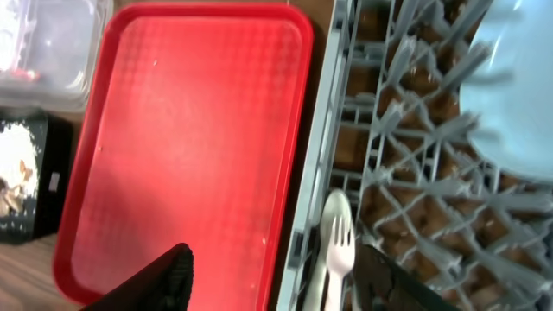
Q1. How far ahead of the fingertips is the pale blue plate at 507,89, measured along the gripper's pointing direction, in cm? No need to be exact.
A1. 17 centimetres

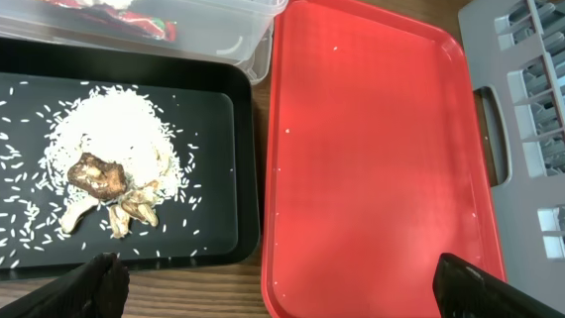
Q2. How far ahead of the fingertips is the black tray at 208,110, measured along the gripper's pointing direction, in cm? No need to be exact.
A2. 25 centimetres

